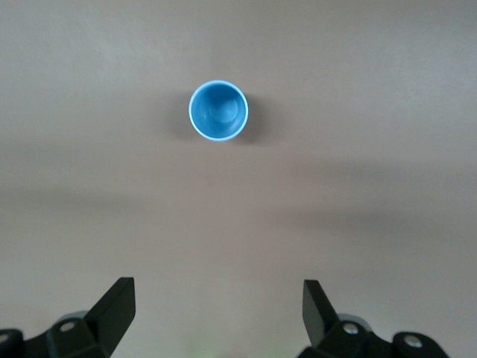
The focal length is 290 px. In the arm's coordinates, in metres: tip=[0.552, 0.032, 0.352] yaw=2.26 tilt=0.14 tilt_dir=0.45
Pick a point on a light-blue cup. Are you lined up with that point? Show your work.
Light-blue cup: at (218, 104)
Going straight down, the gripper lands at: (238, 162)
Gap right in the picture ≈ -0.032 m
Gap up in the picture ≈ 0.100 m
Picture right, in the arm's axes = (cos(yaw), sin(yaw)) = (cos(2.26), sin(2.26)) = (-0.636, 0.772)
Picture up, in the arm's axes = (-sin(yaw), cos(yaw)) = (-0.772, -0.636)
Move = gap right × picture right + gap up × picture up = -0.032 × (-0.636, 0.772) + 0.100 × (-0.772, -0.636) = (-0.057, -0.088) m
Goal = tip + move = (0.552, 0.032) + (-0.057, -0.088) = (0.495, -0.056) m
Distance to move = √((-0.057)² + (-0.088)²) = 0.105 m
Lined up (within 0.02 m)? 0.105 ≥ 0.02, so no
